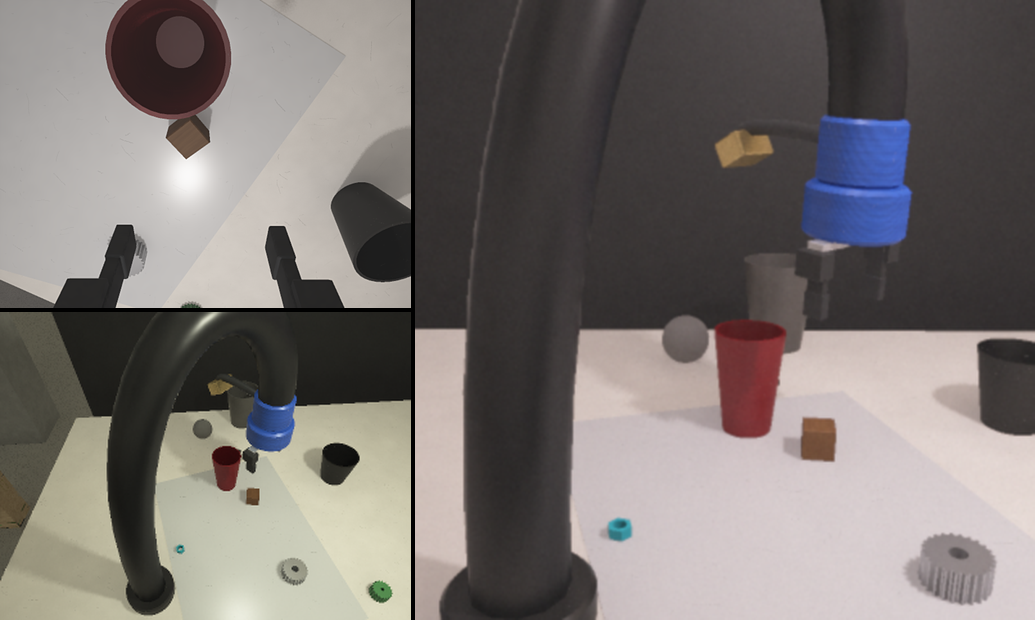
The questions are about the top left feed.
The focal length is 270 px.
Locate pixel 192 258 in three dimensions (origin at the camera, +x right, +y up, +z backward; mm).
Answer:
(-17, -139, -354)

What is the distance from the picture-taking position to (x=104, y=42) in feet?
0.75

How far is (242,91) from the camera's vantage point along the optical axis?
0.25m

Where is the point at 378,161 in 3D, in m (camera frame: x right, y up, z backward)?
(0.190, -0.008, -0.290)

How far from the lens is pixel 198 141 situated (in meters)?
0.24

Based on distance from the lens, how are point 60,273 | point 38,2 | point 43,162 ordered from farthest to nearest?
point 60,273 > point 43,162 > point 38,2

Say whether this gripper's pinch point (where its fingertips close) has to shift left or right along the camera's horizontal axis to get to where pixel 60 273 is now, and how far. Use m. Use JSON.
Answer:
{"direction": "left", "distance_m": 0.195}

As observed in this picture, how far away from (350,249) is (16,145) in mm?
349

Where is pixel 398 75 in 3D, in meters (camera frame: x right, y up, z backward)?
(0.180, 0.073, -0.247)

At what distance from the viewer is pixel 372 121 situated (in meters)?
0.27

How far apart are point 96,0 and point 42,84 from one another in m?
0.09

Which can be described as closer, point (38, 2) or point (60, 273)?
point (38, 2)

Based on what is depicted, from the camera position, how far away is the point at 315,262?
0.36 meters

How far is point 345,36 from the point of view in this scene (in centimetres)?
23.0

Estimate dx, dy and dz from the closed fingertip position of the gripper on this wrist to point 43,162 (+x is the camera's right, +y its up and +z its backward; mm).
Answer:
(-169, 38, -131)

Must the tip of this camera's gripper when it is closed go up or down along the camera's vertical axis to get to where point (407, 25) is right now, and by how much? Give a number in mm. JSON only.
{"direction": "up", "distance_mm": 157}

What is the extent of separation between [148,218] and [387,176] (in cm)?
28.0

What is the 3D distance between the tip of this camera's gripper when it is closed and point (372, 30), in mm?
226

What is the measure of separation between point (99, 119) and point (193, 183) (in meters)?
0.12

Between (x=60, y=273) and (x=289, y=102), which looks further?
(x=60, y=273)

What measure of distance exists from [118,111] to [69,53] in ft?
0.21

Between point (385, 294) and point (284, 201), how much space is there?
254mm

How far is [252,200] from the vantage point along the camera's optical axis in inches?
12.25

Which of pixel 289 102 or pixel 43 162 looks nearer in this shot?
pixel 289 102

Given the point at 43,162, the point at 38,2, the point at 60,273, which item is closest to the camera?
the point at 38,2

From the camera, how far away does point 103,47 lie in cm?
22.9

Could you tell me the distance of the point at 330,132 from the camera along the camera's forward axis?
0.27m
